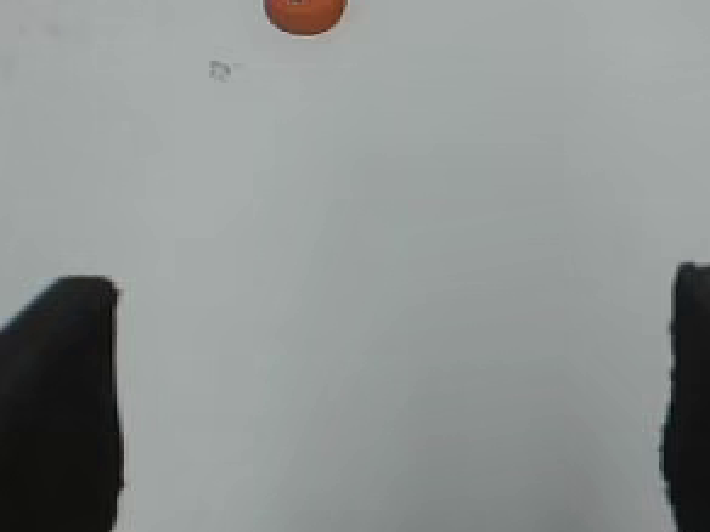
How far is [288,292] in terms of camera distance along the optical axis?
0.37m

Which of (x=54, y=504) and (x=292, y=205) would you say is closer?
(x=54, y=504)

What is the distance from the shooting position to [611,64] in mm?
414

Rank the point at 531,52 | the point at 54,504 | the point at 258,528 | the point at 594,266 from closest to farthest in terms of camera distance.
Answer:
the point at 54,504, the point at 258,528, the point at 594,266, the point at 531,52

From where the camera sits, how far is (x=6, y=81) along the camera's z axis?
0.41 m

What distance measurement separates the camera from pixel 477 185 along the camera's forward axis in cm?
38.9

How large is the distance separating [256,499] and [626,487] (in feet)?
0.34

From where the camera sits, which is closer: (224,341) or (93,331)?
(93,331)

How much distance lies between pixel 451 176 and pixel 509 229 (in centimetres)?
2.7

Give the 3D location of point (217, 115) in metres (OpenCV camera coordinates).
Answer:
(-0.046, -0.051, 0.401)

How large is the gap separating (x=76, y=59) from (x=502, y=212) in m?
0.15

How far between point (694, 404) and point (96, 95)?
1.058 ft

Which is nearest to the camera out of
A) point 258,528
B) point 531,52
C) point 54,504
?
point 54,504

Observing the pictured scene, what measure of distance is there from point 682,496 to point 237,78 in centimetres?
31.1

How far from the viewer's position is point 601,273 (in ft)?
1.23

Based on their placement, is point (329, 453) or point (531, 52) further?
point (531, 52)

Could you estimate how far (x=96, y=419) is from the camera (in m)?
0.11

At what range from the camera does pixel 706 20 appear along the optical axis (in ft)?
1.39

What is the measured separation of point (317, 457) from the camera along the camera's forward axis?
13.59 inches

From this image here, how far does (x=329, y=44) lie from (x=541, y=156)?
0.280ft

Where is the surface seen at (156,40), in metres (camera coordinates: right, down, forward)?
(-0.070, -0.079, 0.416)

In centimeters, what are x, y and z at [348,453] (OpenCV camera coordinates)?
(-0.1, 5.2, 34.6)

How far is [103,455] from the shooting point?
115 mm
